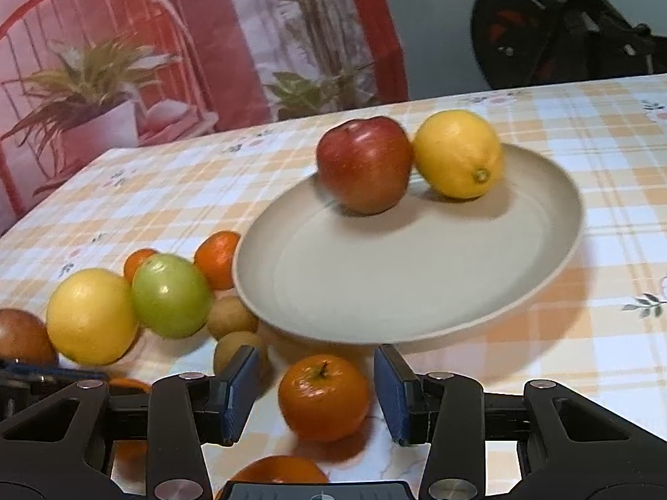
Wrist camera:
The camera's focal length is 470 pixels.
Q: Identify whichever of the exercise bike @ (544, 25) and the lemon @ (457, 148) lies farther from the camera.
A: exercise bike
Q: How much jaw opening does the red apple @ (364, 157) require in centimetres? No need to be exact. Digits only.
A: 6
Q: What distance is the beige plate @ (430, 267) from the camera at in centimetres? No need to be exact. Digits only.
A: 24
